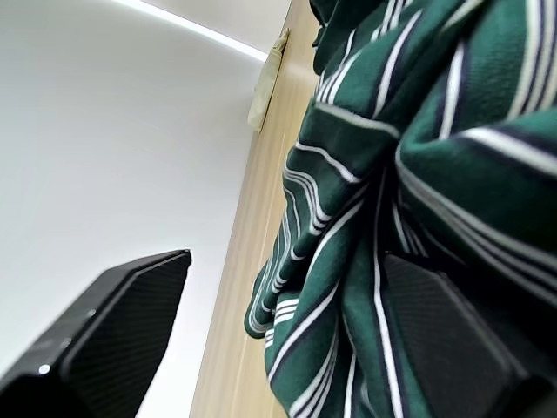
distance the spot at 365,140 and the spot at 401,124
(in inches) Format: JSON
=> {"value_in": 0.4}
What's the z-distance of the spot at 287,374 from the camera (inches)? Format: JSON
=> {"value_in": 3.6}
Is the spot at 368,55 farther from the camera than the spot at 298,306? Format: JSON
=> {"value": false}
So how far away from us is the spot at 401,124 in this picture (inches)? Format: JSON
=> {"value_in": 2.8}
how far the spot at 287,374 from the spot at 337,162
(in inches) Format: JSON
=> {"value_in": 2.9}
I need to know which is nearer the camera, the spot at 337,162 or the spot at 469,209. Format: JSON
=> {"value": "spot at 469,209"}
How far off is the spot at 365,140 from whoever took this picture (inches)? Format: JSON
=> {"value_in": 3.0}
